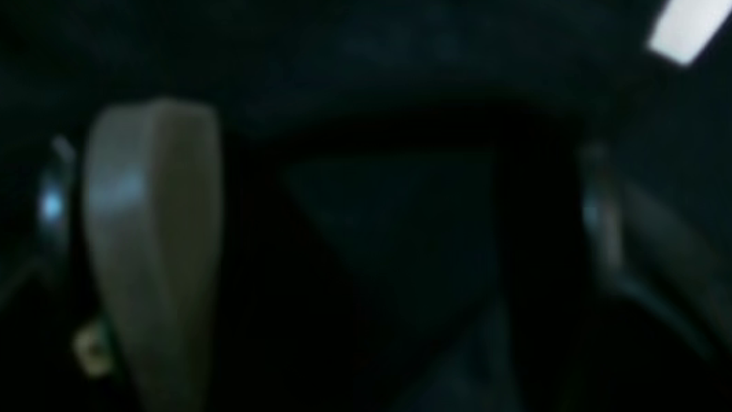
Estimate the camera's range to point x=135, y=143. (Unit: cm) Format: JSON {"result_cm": 8.3}
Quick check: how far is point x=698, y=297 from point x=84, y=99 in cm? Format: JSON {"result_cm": 9.2}
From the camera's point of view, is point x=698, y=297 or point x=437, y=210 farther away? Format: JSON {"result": "point x=437, y=210"}
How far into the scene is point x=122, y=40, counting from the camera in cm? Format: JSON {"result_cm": 11.7}
